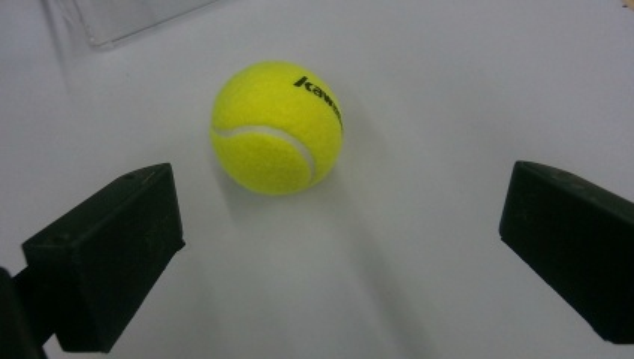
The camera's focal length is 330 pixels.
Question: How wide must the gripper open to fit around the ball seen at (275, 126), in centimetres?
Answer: approximately 5.9 cm

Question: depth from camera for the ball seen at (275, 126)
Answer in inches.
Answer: approximately 5.3 in

